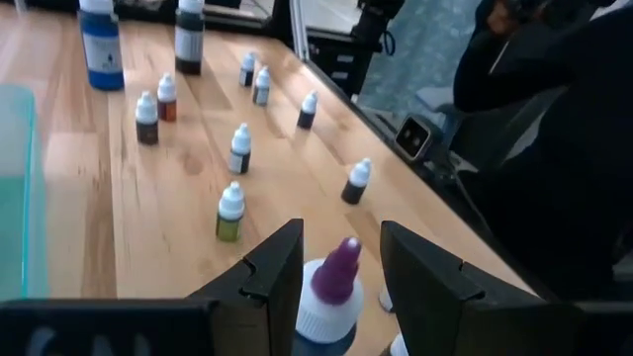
### Give the depth of point column 393, row 256 relative to the camera. In centimeters, please. Leave out the unit.
9

### Depth reading at point column 82, row 296, in centimeters? Leave out the unit.
18

### Is point column 204, row 264 set back farther from the camera than point column 120, row 75? Write 1 for yes and 0 for no.
0

### depth check: point column 46, row 210 vs point column 147, row 86, which is farther
point column 147, row 86

### What is the distance between the camera and point column 206, row 208, in centimeters? Leave out the unit.
26

